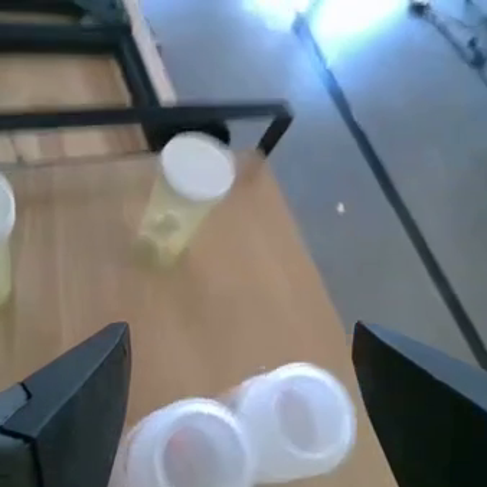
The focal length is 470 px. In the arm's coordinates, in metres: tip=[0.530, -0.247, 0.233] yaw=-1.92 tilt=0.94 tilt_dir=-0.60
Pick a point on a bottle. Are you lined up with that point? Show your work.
Bottle: pixel (182, 477)
Where the gripper would land if lowered straight down: (157, 417)
Gap right in the image ≈ -0.006 m (as if seen from straight overhead; perspective puts the point's pixel right of the landing spot)
Gap up in the image ≈ -0.028 m
Image right, in the arm's axes = (cos(yaw), sin(yaw)) = (cos(-1.92), sin(-1.92)) = (-0.342, -0.940)
Image up, in the arm's axes = (-sin(yaw), cos(yaw)) = (0.940, -0.342)
Move = gap right · image right + gap up · image up = -0.006 · (-0.342, -0.940) + (-0.028) · (0.940, -0.342) = (-0.024, 0.015) m
Goal = tip + move = (0.530, -0.247) + (-0.024, 0.015) = (0.506, -0.232) m
Length of the move = √((-0.024)² + 0.015²) = 0.028 m
Lined up (within 0.02 m)? 0.028 ≥ 0.02, so no
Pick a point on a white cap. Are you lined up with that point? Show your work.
White cap: pixel (198, 159)
Where the gripper would land if lowered straight down: (157, 417)
Gap right in the image ≈ -0.006 m (as if seen from straight overhead; perspective puts the point's pixel right of the landing spot)
Gap up in the image ≈ 0.072 m
Image right, in the arm's axes = (cos(yaw), sin(yaw)) = (cos(-1.92), sin(-1.92)) = (-0.342, -0.940)
Image up, in the arm's axes = (-sin(yaw), cos(yaw)) = (0.940, -0.342)
Move = gap right · image right + gap up · image up = -0.006 · (-0.342, -0.940) + 0.072 · (0.940, -0.342) = (0.070, -0.019) m
Goal = tip + move = (0.530, -0.247) + (0.070, -0.019) = (0.600, -0.266) m
Length of the move = √(0.070² + (-0.019)²) = 0.073 m
Lined up (within 0.02 m)? 0.073 ≥ 0.02, so no
